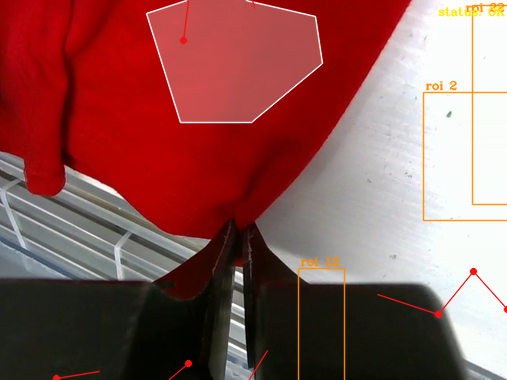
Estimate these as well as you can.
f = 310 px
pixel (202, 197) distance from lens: 0.140 m
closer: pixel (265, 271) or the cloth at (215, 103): pixel (265, 271)
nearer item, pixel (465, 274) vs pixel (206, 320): pixel (206, 320)
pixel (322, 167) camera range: 0.121 m
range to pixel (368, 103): 0.102 m
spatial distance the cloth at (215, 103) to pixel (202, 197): 0.043 m
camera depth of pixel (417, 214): 0.117 m
